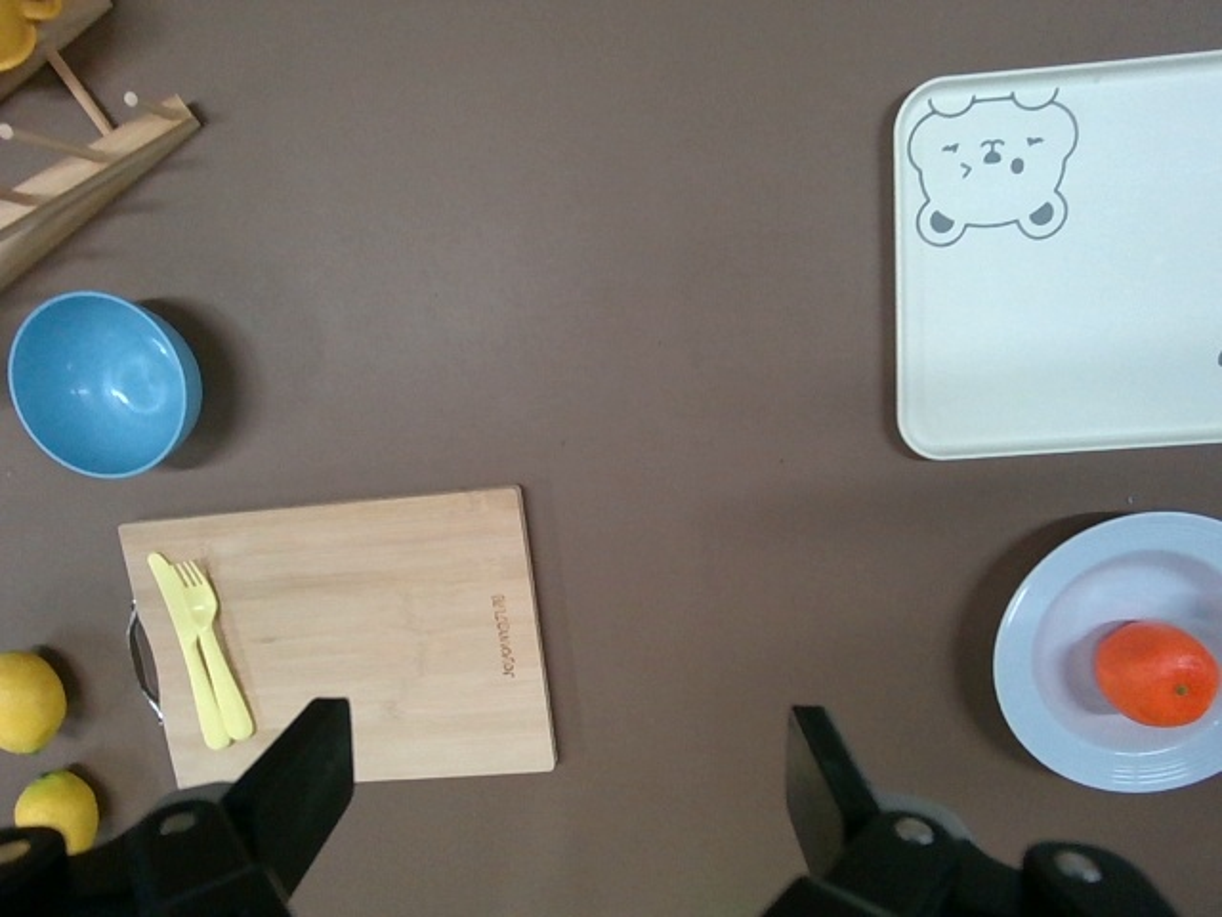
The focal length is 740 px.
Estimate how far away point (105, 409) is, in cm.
57.1
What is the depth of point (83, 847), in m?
0.632
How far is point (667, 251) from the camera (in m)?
0.543
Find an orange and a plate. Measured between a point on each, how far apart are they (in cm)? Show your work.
Orange: pixel (1156, 673), depth ~ 51.4 cm
Plate: pixel (1058, 190), depth ~ 51.7 cm
Offset across the image ~ 34.6 cm
Depth offset = 51.7 - 51.4 = 0.3 cm
Distance = sqrt(offset across the image**2 + depth offset**2) = sqrt(34.6**2 + 0.3**2) = 34.6 cm
